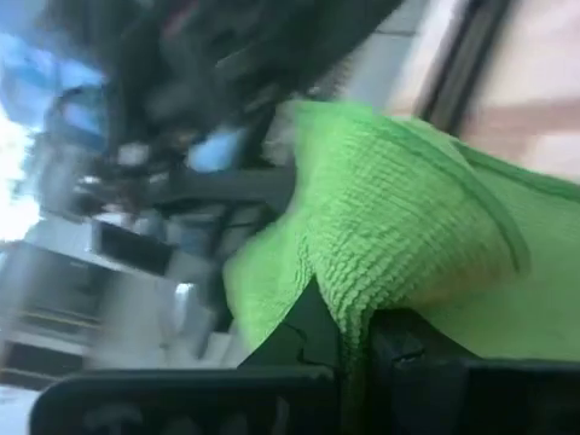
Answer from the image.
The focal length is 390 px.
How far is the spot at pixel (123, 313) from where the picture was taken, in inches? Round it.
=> About 121 inches.
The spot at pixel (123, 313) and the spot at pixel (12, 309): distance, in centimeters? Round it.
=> About 78 centimeters apart.
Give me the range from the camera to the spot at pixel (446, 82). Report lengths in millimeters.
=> 545 millimeters from the camera.
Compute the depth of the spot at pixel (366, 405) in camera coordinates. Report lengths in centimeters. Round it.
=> Looks like 8 centimeters.
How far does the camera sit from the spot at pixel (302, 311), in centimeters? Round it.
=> I'd say 8 centimeters.
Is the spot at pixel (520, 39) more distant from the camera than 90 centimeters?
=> No
